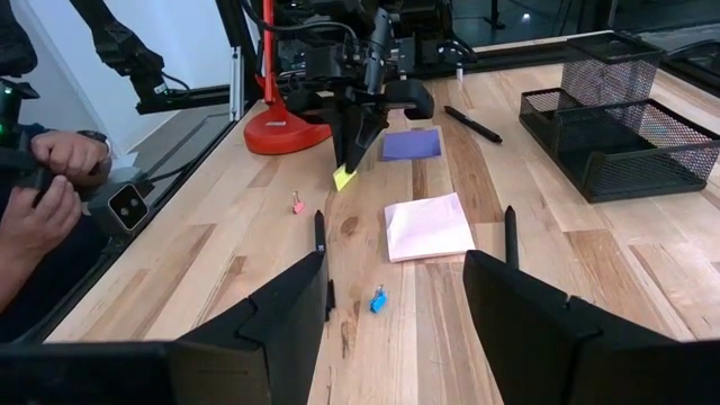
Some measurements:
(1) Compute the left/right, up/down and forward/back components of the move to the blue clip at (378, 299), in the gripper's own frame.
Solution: 0.4 cm to the left, then 11.9 cm down, then 14.8 cm forward
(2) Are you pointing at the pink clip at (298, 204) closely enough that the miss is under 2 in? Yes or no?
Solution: No
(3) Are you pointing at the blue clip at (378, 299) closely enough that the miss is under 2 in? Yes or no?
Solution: No
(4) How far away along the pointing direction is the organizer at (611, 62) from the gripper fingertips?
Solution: 33.3 cm
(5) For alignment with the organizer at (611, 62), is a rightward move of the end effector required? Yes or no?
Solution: Yes
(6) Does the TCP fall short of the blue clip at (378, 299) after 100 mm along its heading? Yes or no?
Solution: Yes
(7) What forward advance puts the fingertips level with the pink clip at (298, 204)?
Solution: 29.7 cm
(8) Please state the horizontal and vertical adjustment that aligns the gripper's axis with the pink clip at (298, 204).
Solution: 9.3 cm to the left, then 9.4 cm down
